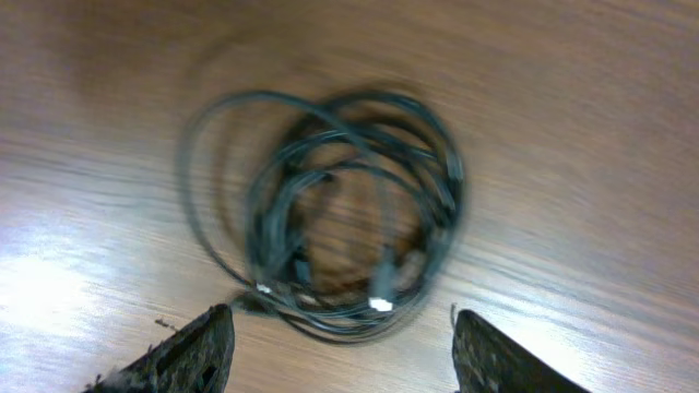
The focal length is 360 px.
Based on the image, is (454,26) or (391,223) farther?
(391,223)

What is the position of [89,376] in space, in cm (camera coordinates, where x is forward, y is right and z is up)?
(24.4, -17.9, -12.6)

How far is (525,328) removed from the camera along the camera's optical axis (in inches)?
8.50

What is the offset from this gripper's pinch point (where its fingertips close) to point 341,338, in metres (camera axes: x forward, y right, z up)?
(0.130, -0.003, -0.057)

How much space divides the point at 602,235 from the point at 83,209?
308mm

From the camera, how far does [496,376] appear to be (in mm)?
69

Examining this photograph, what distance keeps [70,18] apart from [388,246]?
0.216 m

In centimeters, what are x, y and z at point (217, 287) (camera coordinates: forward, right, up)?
(22.2, -8.1, -5.8)

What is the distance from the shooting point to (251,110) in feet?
0.644

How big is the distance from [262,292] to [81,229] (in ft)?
0.392

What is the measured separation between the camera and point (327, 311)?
21.9 centimetres

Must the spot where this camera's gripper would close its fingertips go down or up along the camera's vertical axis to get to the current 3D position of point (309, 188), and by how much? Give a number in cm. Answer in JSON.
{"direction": "up", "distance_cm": 3.9}

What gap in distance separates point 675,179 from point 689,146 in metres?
0.018

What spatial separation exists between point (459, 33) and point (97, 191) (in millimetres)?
226

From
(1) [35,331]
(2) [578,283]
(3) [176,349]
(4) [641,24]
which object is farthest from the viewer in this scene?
(1) [35,331]

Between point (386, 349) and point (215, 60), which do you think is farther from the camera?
point (386, 349)

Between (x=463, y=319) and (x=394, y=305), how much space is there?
0.134m

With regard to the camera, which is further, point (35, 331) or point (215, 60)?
point (35, 331)

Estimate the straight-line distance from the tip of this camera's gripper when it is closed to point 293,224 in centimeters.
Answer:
12.0

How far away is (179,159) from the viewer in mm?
205

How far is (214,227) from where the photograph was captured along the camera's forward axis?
21.3cm

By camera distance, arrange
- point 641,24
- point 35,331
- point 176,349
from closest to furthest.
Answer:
point 176,349
point 641,24
point 35,331

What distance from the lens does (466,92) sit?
0.187 m

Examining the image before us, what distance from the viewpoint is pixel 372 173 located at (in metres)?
0.200

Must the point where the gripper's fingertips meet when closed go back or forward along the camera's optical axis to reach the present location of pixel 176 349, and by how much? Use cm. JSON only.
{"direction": "back", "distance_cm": 2.8}

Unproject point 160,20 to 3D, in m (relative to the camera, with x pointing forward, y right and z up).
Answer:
(0.188, -0.100, 0.094)

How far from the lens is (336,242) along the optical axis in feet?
0.691
